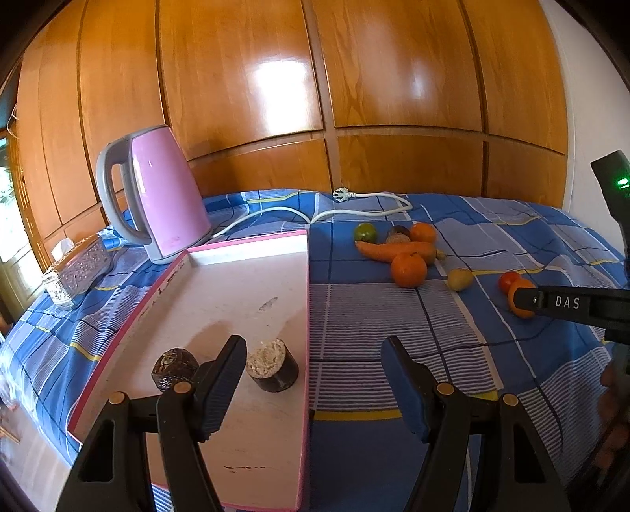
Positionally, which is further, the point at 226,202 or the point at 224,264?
the point at 226,202

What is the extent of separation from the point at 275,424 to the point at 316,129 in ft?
1.714

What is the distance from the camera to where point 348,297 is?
243 mm

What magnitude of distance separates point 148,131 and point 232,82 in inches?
9.71

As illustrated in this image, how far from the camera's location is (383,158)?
47.9cm

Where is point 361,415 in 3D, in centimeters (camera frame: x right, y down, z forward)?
(3.1, 9.0, 13.4)

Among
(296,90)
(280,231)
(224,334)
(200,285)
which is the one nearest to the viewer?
(224,334)

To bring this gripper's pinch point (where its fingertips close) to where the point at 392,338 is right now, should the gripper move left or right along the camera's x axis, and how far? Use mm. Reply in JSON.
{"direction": "right", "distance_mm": 37}

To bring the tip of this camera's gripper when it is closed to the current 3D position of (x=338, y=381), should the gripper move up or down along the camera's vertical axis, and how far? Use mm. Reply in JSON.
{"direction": "down", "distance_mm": 41}

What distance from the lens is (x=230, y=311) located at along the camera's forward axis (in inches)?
9.33

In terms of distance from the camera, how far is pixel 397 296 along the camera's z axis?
0.234m

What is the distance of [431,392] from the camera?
7.1 centimetres

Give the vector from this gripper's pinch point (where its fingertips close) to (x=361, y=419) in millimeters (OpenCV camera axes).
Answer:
(31, 57, 0)

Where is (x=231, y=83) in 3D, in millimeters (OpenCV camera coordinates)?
(-184, -430, 396)

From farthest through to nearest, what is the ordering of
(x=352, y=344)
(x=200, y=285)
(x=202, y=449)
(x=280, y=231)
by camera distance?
(x=280, y=231) → (x=200, y=285) → (x=352, y=344) → (x=202, y=449)

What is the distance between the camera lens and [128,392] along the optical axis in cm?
15.1

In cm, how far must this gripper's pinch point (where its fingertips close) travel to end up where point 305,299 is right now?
10.9

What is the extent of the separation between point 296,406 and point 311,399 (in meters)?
0.012

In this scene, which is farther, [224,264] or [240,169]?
[240,169]

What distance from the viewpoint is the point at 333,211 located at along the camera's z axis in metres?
0.368

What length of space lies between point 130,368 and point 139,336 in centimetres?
4.1

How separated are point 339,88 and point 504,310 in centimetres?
49.9

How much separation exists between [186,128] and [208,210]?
223 millimetres

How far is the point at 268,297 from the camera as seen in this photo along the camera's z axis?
250mm

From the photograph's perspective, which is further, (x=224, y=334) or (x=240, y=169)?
(x=240, y=169)

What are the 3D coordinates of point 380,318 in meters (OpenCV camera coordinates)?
(0.061, 0.040, 0.210)

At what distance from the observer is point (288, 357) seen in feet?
0.505
